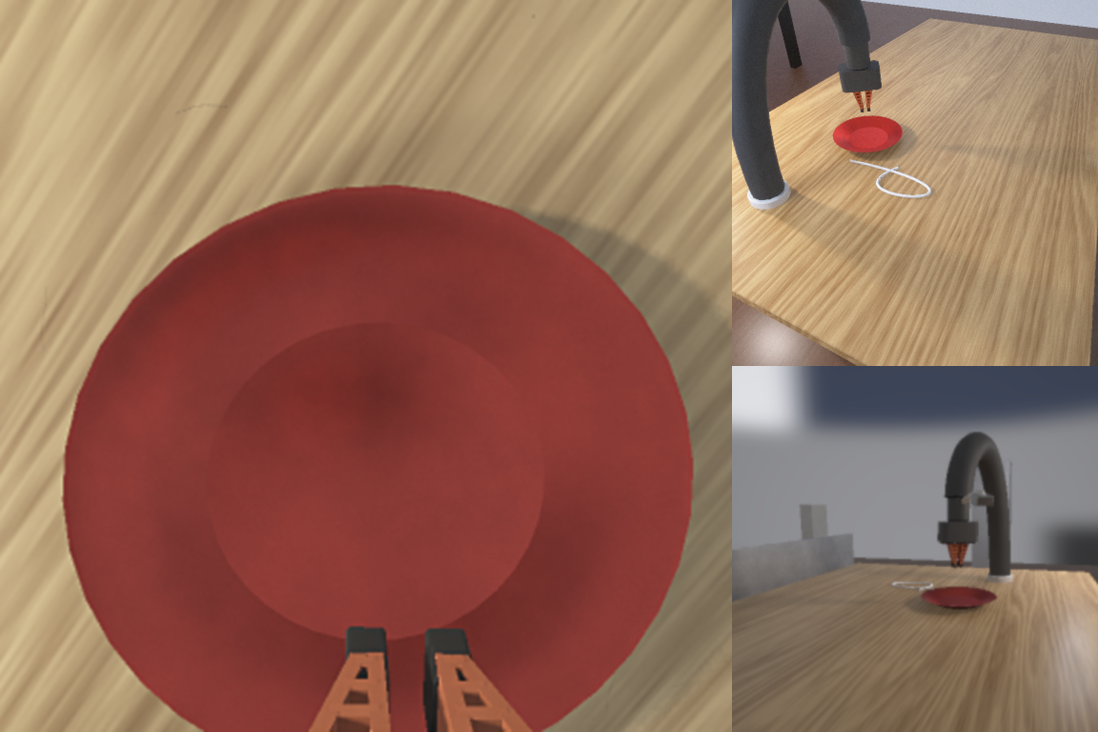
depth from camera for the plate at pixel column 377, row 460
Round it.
about 0.26 meters

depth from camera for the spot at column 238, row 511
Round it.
about 0.27 meters

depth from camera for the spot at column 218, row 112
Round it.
about 0.24 meters

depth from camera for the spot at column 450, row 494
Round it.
about 0.27 meters

